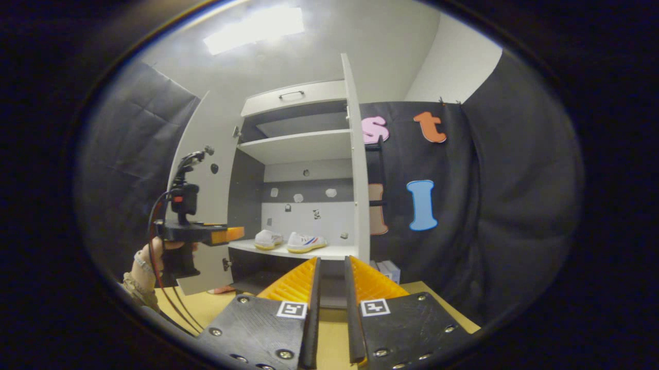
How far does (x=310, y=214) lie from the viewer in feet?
2.501

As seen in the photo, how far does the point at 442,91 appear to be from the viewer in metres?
1.089

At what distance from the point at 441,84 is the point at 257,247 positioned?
6.975 feet

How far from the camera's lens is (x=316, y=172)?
80.1 cm

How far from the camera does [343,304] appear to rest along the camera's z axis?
0.391m

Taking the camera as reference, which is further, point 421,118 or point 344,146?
point 421,118

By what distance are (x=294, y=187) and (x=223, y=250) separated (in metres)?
0.477

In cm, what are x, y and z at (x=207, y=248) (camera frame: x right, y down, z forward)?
(-39.8, 21.8, 38.4)

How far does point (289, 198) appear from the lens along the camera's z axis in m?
0.793

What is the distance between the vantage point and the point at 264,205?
80.3 centimetres

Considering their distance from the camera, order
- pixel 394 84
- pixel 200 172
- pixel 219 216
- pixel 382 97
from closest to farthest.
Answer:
pixel 200 172 → pixel 219 216 → pixel 394 84 → pixel 382 97

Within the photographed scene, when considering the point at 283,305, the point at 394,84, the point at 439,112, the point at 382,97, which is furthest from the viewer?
the point at 382,97

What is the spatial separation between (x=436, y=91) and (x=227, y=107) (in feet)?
6.307

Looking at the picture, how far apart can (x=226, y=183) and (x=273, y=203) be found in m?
0.306

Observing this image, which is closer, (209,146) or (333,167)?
(209,146)

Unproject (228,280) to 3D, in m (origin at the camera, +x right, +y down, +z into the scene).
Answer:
(-0.382, 0.389, 0.435)

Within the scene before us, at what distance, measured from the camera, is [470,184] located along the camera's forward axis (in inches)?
27.01

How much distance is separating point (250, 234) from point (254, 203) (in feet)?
0.560

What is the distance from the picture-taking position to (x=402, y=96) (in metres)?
2.070

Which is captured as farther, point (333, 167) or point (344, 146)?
point (333, 167)

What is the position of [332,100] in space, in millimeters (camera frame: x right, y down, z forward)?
(9, -407, 575)

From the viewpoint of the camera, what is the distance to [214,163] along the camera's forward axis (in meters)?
0.461

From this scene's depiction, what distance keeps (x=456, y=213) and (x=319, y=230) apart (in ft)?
2.446
